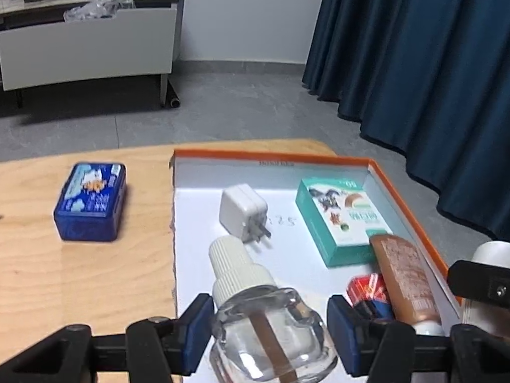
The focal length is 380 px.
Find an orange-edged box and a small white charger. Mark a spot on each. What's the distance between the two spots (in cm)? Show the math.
Orange-edged box: at (416, 227), depth: about 34.4 cm
Small white charger: at (241, 213), depth: about 32.5 cm
Gap in the image plane: about 16.6 cm
Depth gap = 34.4 - 32.5 = 1.9 cm
Distance = sqrt(gap in the image plane^2 + depth gap^2) = sqrt(16.6^2 + 1.9^2) = 16.7 cm
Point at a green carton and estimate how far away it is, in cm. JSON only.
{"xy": [343, 224], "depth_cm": 34.3}
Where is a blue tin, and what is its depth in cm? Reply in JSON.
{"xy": [92, 202], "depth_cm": 30.9}
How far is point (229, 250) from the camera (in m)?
0.166
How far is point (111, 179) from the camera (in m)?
0.339
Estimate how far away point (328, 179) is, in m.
0.395
